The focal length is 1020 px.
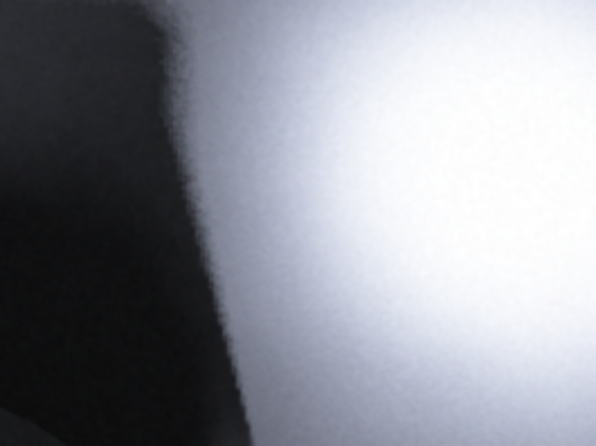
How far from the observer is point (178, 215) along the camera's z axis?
0.121 metres

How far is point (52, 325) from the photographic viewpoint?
0.127 metres

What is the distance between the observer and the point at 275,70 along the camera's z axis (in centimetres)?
11.4

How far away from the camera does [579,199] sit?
0.396 feet

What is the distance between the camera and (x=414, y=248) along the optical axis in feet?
0.404

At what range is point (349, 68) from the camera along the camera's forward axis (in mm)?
114
